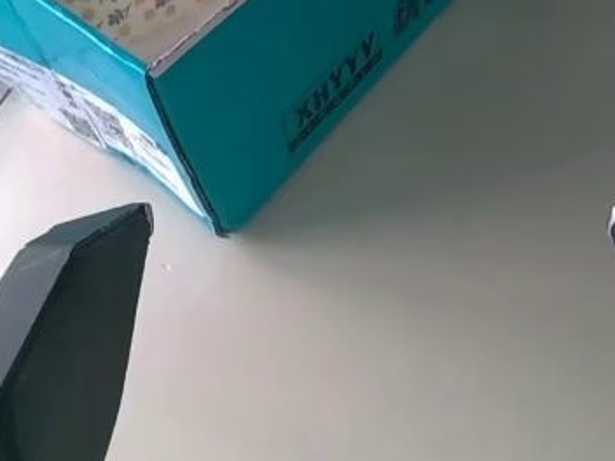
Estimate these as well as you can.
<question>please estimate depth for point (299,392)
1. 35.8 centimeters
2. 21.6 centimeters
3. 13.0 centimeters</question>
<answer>2.</answer>
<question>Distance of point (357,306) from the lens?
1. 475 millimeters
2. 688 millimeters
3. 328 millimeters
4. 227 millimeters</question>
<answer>4.</answer>
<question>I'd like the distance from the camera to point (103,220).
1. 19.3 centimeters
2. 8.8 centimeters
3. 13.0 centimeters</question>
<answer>2.</answer>
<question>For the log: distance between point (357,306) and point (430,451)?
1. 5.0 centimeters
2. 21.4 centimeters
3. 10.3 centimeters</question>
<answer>1.</answer>
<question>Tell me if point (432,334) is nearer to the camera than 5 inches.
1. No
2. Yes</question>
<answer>1.</answer>
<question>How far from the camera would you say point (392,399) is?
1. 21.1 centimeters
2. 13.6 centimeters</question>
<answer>1.</answer>
